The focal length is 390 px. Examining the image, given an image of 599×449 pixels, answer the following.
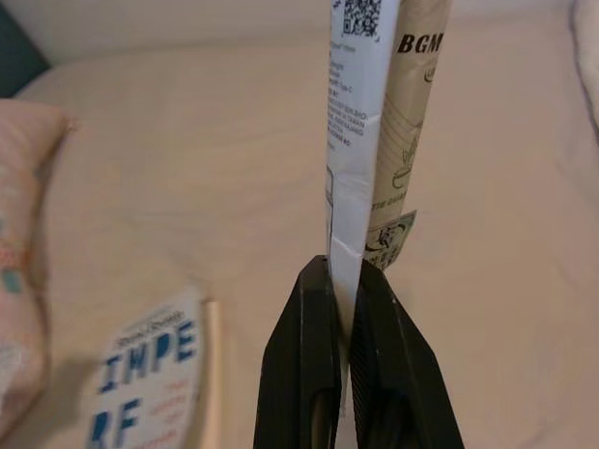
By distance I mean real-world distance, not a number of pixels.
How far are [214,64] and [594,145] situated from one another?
68.9 cm

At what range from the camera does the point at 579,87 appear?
0.523m

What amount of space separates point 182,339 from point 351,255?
367 millimetres

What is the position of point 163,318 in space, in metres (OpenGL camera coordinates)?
(-0.151, -0.104, -0.434)

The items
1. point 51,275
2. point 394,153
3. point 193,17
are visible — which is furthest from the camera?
point 193,17

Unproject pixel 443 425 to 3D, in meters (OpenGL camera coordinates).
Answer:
(0.023, -0.032, -0.062)

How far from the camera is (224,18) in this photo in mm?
843

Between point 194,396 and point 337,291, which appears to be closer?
point 337,291

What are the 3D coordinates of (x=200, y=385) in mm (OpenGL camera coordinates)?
(-96, -157, -379)

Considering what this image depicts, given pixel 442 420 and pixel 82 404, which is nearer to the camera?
pixel 442 420

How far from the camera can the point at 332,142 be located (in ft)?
0.247

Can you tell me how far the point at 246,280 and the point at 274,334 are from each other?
0.396 metres

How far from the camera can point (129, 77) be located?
0.847 meters

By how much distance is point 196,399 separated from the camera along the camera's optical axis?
36.5cm

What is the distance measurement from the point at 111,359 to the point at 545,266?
46.0 cm

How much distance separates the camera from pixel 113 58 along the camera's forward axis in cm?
92.3

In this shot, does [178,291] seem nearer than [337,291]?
No

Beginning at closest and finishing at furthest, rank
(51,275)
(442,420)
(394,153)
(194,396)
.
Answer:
(442,420) → (394,153) → (194,396) → (51,275)

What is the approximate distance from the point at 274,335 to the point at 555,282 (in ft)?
1.292

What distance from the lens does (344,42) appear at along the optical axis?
68 millimetres

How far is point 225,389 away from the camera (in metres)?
0.369

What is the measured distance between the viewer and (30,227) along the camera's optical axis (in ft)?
2.007

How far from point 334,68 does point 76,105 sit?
0.923m
